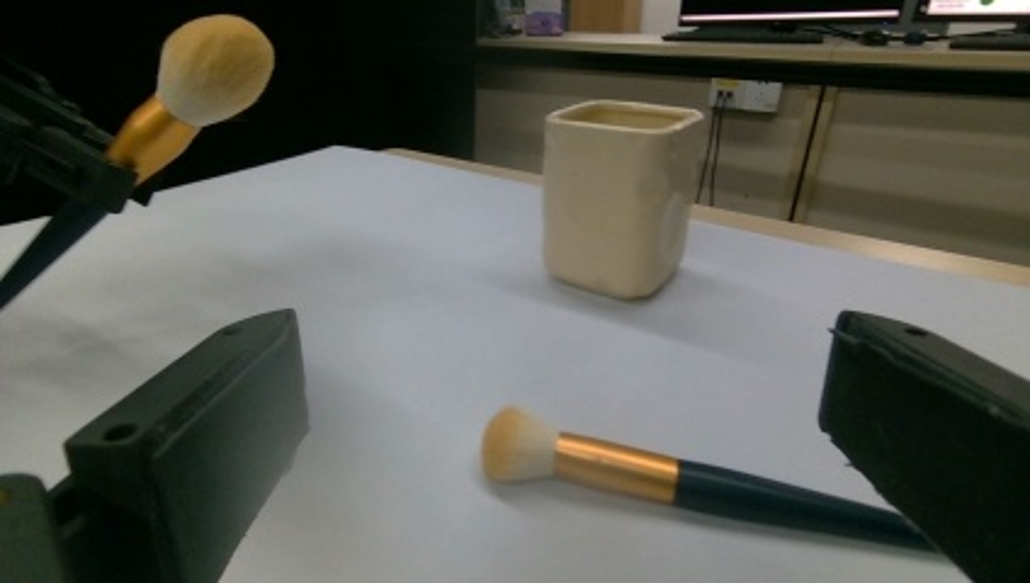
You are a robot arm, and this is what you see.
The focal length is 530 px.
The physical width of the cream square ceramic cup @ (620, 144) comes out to 9 centimetres.
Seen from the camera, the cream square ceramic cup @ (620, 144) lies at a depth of 29 centimetres.
